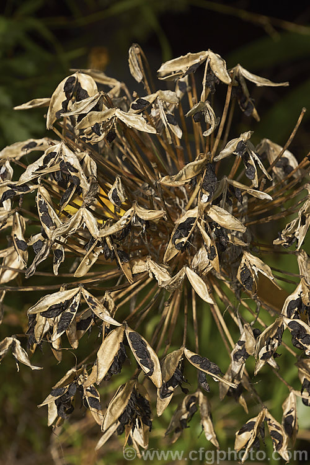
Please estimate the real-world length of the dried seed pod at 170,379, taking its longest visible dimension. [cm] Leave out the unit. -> 3.0
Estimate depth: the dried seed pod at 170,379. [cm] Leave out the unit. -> 28.2
